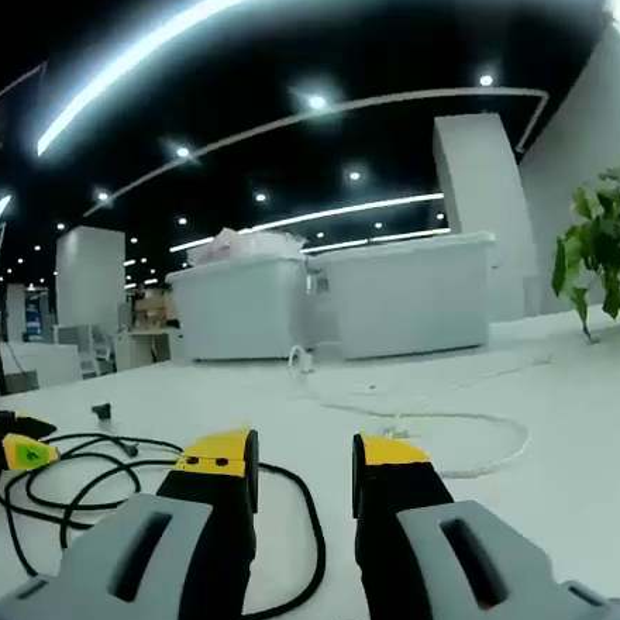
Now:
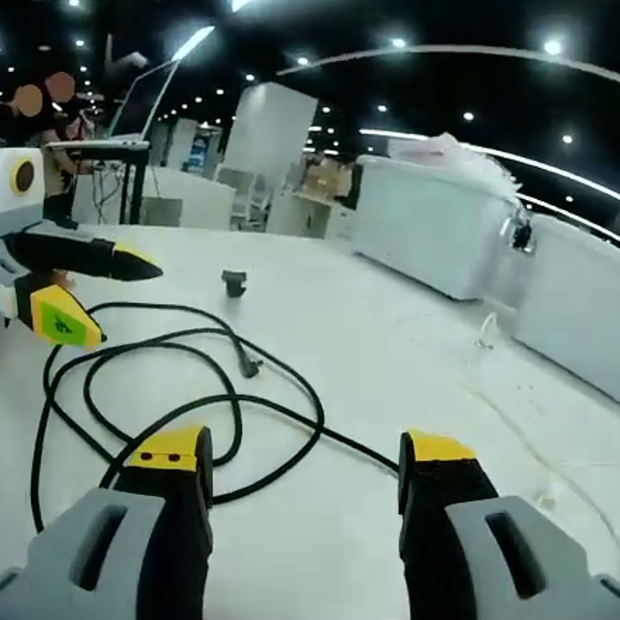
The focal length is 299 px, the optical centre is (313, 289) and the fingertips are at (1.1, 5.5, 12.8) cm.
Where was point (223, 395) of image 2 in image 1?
[116, 468]
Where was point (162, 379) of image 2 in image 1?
[74, 474]
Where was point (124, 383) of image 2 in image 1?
[51, 483]
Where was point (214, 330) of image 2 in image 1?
[97, 440]
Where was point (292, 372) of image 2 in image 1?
[161, 443]
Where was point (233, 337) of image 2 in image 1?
[112, 439]
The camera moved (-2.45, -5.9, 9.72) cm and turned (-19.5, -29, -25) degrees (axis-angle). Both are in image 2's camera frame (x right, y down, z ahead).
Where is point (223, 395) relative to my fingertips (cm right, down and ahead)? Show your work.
Match in image 1: (116, 468)
Lens distortion: too large to triangulate
Estimated depth ≈ 18.6 cm
Right of the camera ≈ -6.0 cm
Down from the camera ≈ 7.1 cm
Offset = (right, down, depth) − fingertips = (-6.0, 7.1, 18.6) − (1.1, 5.5, 12.8) = (-7.1, 1.6, 5.8) cm
Between the fingers? no
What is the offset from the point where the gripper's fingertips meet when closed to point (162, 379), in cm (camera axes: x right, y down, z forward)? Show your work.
Match in image 1: (74, 474)
Lens distortion: too large to triangulate
Estimated depth ≈ 19.1 cm
Right of the camera ≈ -11.0 cm
Down from the camera ≈ 6.6 cm
Offset = (right, down, depth) − fingertips = (-11.0, 6.6, 19.1) − (1.1, 5.5, 12.8) = (-12.1, 1.1, 6.3) cm
Between the fingers? no
